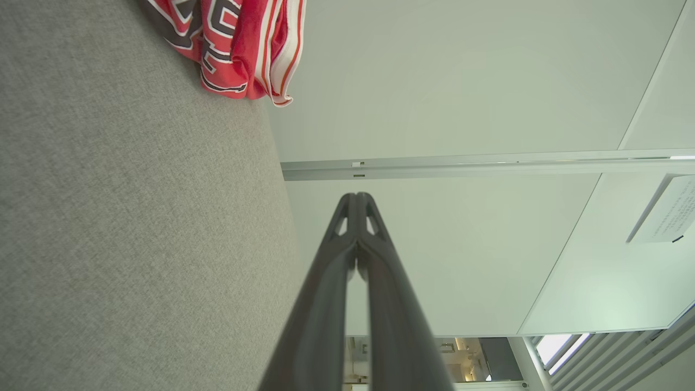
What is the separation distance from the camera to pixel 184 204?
0.677ft

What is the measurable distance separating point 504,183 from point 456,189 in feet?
0.46

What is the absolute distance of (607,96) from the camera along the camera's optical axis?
0.64 meters

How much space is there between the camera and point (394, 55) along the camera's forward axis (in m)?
0.62

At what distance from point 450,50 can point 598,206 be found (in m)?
0.72

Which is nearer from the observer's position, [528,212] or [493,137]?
[493,137]

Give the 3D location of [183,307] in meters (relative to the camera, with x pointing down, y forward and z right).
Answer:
(0.095, 0.203, -0.128)

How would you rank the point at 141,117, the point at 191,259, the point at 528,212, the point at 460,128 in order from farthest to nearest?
the point at 528,212 > the point at 460,128 > the point at 191,259 > the point at 141,117

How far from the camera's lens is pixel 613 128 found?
686 millimetres

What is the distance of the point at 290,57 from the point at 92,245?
0.731ft

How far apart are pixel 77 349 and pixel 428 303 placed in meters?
1.22

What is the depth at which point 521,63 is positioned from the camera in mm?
614

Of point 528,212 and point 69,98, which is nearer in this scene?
point 69,98

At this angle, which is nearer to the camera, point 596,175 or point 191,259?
point 191,259

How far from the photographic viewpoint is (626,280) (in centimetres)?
100.8

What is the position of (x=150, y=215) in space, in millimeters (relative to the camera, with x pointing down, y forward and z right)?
(19, 175, -133)

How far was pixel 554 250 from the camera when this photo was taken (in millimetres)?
948

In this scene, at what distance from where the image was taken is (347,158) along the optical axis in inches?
30.94

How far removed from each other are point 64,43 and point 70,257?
10.9cm

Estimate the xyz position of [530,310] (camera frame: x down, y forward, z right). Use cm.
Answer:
(55.1, 114.9, 81.2)

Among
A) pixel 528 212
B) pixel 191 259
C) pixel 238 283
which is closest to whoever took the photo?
pixel 191 259

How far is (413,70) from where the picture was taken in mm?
640

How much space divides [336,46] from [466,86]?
1.088 ft
